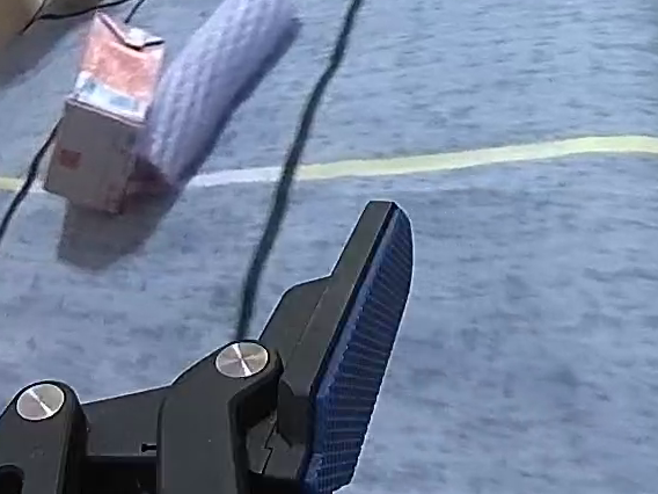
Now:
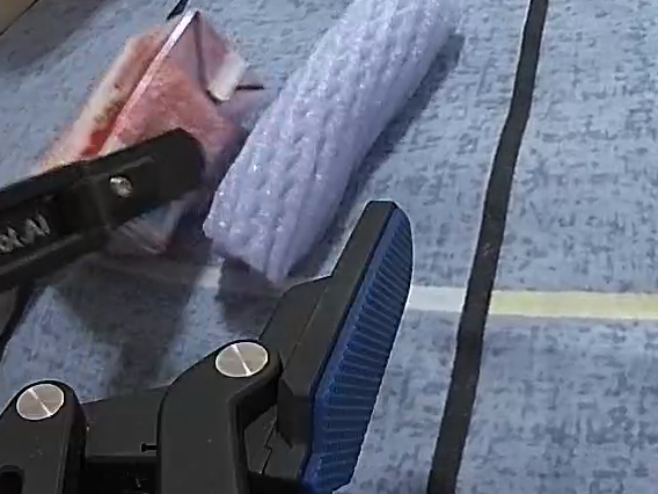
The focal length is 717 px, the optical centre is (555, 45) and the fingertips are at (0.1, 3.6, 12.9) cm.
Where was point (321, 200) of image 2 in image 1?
[198, 124]
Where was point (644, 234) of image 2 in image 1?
[394, 124]
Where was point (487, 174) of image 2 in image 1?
[306, 100]
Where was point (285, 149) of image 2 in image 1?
[174, 89]
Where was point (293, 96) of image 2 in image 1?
[181, 59]
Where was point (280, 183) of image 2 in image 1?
[170, 110]
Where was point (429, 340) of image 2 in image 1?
[255, 199]
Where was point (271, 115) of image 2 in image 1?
[168, 72]
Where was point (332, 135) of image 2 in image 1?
[204, 82]
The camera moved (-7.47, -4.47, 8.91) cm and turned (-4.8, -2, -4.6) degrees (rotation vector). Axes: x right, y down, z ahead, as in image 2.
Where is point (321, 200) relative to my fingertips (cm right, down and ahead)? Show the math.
Same point in image 1: (198, 124)
Lens distortion: large, but it mostly cancels out here
Corrected for the turn = (198, 124) rotated by (4.8, 2, 4.6) degrees = (227, 36)
Shift in y = 36 - 200 = -164 px
Pixels from centre = 36 - 45 = -9 px
Depth = (focal length × move down - pixels from centre × move ahead) / shift = (717 × (-4.47) - (-9) × 8.91) / (-164) = (-3204.99 - (-80.19)) / (-164) = -3124.8 / (-164) = 19.1 cm
Right of the camera ≈ -6.6 cm
Down from the camera ≈ 4.3 cm
From the fingertips = (right, down, depth) - fingertips = (-6.6, 4.3, 19.1) - (0.1, 3.6, 12.9) = (-6.7, 0.7, 6.2) cm
Is that point where the fingertips would close? no
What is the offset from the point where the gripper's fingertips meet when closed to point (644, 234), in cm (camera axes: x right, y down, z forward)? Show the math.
Same point in image 1: (394, 124)
Lens distortion: small
Corrected for the turn = (394, 124) rotated by (4.8, 2, 4.6) degrees = (417, 51)
Shift in x = 417 - 644 = -227 px
Pixels from centre = 417 - 555 = -138 px
Depth = (focal length × move right - pixels from centre × move ahead) / shift = (717 × (-7.47) - (-138) × 8.91) / (-227) = (-5355.99 - (-1229.58)) / (-227) = -4126.41 / (-227) = 18.2 cm
Right of the camera ≈ 2.3 cm
Down from the camera ≈ 5.0 cm
From the fingertips = (right, down, depth) - fingertips = (2.3, 5.0, 18.2) - (0.1, 3.6, 12.9) = (2.2, 1.4, 5.3) cm
Is that point where the fingertips would close? no
